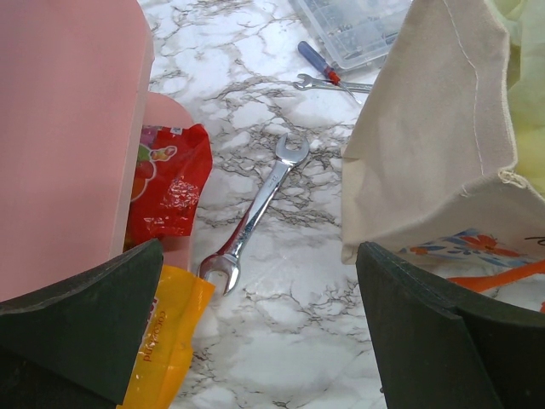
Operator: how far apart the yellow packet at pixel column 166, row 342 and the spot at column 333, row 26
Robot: The straight-line distance between the yellow packet at pixel column 166, row 342 and the spot at column 333, row 26 is 46.5 centimetres.
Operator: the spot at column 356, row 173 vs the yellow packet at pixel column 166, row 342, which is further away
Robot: Depth comparison of the spot at column 356, row 173 and the yellow packet at pixel column 166, row 342: the farther is the spot at column 356, row 173.
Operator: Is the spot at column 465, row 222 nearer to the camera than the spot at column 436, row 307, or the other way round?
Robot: Of the spot at column 436, row 307 and the spot at column 465, row 222, the lower depth value goes to the spot at column 436, row 307.
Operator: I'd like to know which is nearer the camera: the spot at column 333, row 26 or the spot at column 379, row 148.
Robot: Of the spot at column 333, row 26 and the spot at column 379, row 148, the shallower in depth is the spot at column 379, row 148.
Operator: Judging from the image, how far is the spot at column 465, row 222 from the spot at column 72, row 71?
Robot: The spot at column 465, row 222 and the spot at column 72, row 71 sit about 29.0 centimetres from each other.
